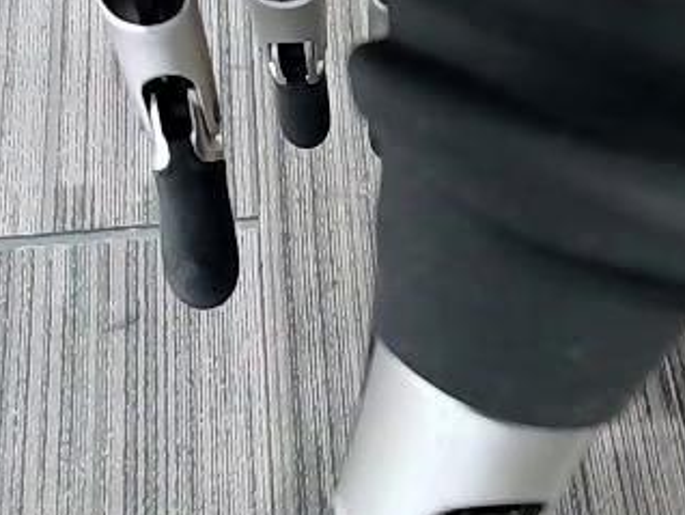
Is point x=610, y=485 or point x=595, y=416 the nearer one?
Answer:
That would be point x=595, y=416.
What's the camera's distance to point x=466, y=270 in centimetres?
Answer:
It's 6.7 cm away.
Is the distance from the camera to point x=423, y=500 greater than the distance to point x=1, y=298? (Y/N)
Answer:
N
